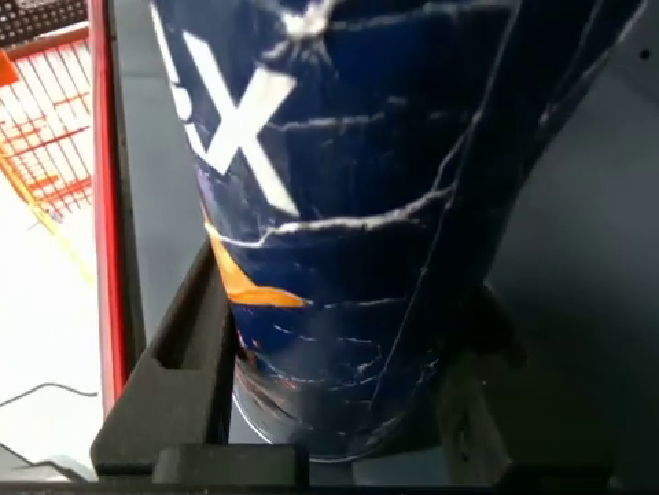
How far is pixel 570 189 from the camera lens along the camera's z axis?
0.757 feet

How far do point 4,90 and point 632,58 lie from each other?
0.671 metres

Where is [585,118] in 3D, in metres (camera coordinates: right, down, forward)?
(0.141, -0.071, 0.261)

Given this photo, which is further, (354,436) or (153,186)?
(153,186)

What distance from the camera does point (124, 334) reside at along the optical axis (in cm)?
16.7

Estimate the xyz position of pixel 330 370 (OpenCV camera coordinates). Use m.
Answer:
(0.000, 0.023, 0.083)

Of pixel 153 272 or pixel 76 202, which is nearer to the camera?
pixel 153 272

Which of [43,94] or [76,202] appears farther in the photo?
[76,202]

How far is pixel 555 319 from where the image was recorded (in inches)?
7.42

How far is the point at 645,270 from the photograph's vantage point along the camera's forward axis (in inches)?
7.99

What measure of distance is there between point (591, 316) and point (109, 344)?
0.191 m

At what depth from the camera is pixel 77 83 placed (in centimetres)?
60.3

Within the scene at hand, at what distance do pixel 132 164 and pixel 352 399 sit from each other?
0.593 ft

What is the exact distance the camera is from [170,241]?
0.195 meters

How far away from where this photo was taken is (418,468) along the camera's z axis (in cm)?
14.7

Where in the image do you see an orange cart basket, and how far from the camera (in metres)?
[8,83], 0.540 metres

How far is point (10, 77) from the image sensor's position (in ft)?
1.762
